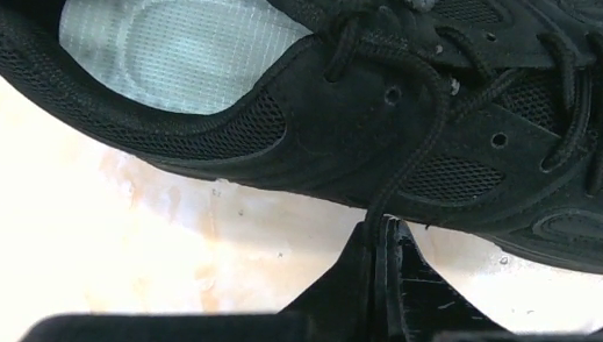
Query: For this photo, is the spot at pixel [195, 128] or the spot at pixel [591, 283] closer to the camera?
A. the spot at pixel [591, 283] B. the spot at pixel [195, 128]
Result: B
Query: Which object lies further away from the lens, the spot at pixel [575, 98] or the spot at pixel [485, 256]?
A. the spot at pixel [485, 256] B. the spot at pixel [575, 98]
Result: A
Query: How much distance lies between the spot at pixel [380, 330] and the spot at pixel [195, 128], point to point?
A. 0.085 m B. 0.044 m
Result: A
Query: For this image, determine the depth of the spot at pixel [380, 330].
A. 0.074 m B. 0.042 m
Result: A
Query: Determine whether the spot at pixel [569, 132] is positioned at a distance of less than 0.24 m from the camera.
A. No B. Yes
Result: B
